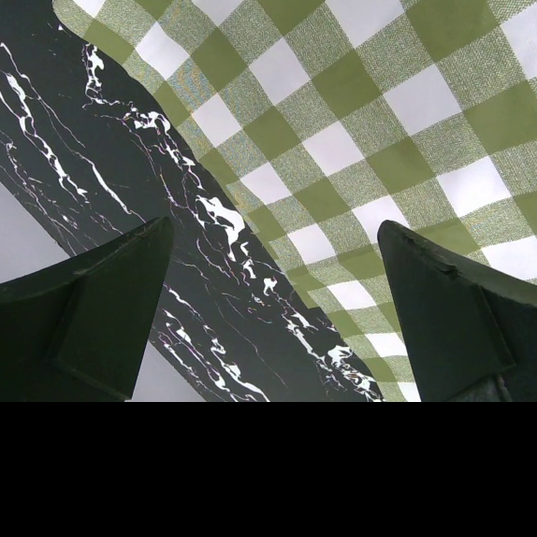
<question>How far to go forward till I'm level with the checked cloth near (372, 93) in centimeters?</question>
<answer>~5.7 centimetres</answer>
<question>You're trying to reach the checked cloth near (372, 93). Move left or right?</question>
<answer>Right</answer>
